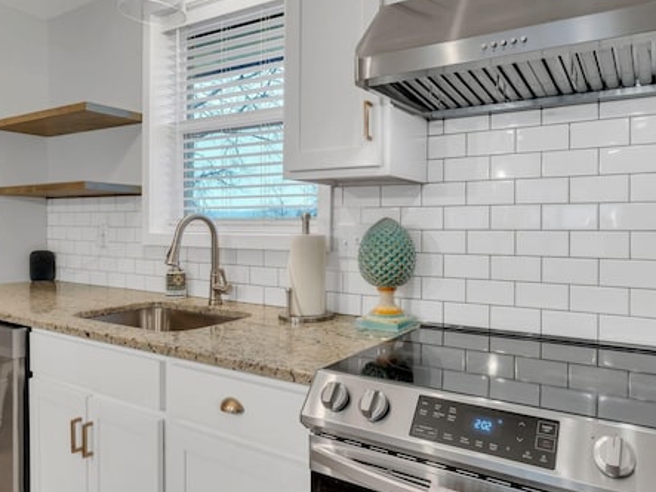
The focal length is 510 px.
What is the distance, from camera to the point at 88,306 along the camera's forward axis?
2.23 meters

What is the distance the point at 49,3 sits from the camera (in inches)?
116

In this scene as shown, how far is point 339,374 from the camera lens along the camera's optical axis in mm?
1184

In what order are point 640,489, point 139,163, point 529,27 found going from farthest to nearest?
point 139,163
point 529,27
point 640,489

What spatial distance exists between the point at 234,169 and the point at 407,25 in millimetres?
1333

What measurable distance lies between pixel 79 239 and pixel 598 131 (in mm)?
2747

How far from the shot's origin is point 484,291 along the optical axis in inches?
64.1

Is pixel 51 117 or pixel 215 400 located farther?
pixel 51 117

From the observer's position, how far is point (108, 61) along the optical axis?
2826 mm

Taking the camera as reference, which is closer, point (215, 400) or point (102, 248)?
point (215, 400)

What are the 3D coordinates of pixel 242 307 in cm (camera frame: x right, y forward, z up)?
(-35, 218, -25)

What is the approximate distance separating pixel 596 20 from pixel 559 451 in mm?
825

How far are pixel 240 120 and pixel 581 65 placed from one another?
1.55 m

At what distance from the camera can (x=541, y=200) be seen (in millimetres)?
1524

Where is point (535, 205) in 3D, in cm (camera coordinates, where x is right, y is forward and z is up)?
(64, 153, 13)

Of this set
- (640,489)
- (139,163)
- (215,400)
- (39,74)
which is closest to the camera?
(640,489)

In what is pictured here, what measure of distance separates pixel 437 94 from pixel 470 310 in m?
0.70

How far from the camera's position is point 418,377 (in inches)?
45.7

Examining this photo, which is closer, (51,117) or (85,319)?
(85,319)

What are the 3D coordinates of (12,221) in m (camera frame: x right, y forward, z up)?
(-1.81, 3.08, 0.15)

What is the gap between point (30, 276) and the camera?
3.14 metres

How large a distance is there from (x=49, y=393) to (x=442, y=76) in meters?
1.73

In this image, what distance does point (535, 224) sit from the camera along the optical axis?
1.54 meters
